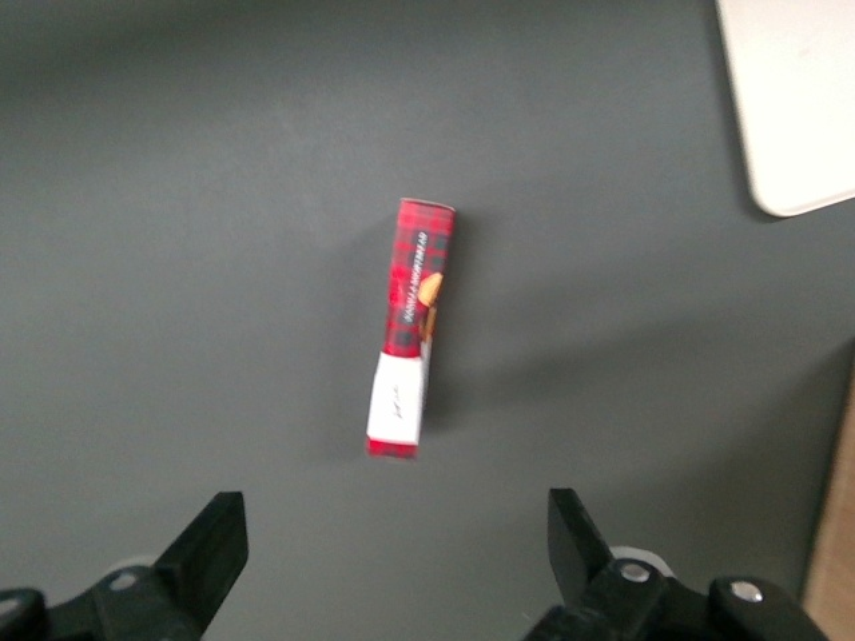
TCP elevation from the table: 344 mm
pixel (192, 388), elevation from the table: 0 mm
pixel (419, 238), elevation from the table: 102 mm
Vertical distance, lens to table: 493 mm
